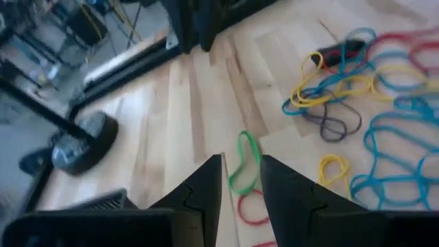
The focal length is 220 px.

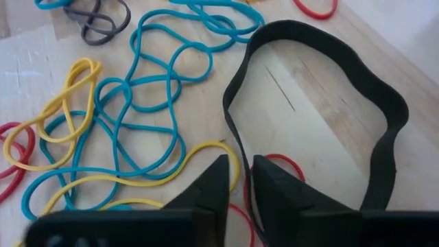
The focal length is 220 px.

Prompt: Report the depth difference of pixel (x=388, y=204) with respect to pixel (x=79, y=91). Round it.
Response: -3 centimetres.

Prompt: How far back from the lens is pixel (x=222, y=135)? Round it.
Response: 12 centimetres.

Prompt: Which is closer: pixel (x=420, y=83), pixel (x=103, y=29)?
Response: Pixel (x=420, y=83).

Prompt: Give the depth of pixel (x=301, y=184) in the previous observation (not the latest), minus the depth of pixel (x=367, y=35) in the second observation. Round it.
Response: -8 centimetres.

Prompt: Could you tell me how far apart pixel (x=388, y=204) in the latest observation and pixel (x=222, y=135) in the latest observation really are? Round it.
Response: 9 centimetres.

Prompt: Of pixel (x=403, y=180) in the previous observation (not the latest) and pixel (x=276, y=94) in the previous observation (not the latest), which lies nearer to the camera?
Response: Pixel (x=403, y=180) in the previous observation (not the latest).

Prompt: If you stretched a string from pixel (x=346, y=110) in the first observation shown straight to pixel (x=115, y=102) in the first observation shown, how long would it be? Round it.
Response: 44 centimetres.

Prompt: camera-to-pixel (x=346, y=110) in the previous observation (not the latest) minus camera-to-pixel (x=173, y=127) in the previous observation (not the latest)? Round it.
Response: -11 centimetres.

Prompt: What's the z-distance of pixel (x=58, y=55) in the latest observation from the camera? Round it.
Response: 15 centimetres.

